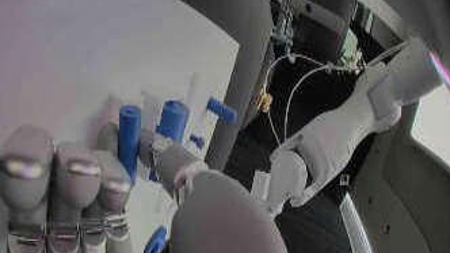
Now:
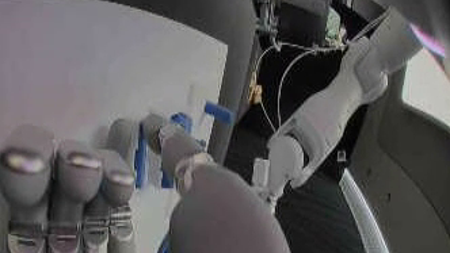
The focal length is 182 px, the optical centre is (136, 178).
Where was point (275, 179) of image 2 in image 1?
[275, 195]
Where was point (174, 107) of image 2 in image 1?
[172, 94]
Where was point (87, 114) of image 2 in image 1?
[68, 87]
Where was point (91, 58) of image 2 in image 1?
[76, 26]
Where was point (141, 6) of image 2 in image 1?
out of view
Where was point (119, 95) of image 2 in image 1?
[109, 71]
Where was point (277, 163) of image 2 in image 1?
[278, 178]
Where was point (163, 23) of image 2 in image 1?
[167, 2]
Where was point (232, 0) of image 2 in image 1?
out of view
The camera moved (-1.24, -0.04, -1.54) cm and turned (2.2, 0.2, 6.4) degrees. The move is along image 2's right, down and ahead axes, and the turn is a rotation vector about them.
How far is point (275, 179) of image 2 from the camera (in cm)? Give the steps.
Same point in image 1: (275, 195)
Lens distortion: too large to triangulate
Depth by eye ~ 33.3 cm
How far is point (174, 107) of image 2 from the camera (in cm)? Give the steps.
Same point in image 1: (172, 94)
Lens distortion: too large to triangulate
Depth by eye ~ 19.6 cm
